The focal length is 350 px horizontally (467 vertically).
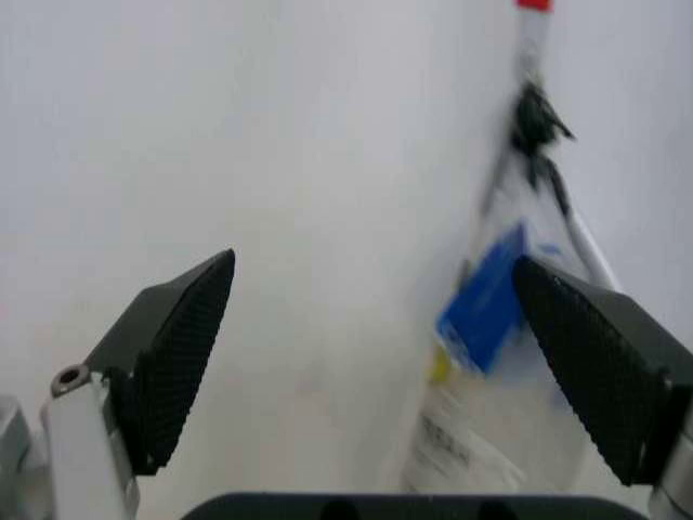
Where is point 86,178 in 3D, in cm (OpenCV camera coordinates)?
(-22.5, -5.7, 30.2)

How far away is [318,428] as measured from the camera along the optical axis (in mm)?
411

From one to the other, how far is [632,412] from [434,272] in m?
0.347

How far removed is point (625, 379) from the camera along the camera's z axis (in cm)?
7.6

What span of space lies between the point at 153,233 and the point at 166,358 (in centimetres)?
28.0

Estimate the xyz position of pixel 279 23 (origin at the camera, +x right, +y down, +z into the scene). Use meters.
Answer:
(-0.060, -0.169, 0.324)

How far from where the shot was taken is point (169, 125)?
31.3cm

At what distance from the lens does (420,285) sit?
0.415m

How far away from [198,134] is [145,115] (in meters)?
0.045

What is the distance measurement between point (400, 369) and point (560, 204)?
0.237 meters

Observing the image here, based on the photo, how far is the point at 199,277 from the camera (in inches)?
4.14

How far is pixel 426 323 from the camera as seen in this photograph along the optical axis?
1.396ft

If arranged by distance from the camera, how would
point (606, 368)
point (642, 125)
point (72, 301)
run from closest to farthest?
point (606, 368) → point (72, 301) → point (642, 125)

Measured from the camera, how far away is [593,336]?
0.277ft

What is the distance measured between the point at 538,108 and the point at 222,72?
32.8 cm

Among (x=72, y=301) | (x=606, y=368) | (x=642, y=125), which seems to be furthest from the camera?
(x=642, y=125)

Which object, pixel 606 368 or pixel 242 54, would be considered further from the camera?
pixel 242 54

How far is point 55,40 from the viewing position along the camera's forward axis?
0.280 metres

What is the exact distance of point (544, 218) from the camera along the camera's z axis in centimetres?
42.1

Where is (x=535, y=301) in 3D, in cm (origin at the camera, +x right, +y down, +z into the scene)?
(5.9, 0.9, 10.9)

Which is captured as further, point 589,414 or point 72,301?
point 72,301

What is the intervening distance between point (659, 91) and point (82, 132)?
67.3 cm

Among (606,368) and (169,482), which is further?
(169,482)
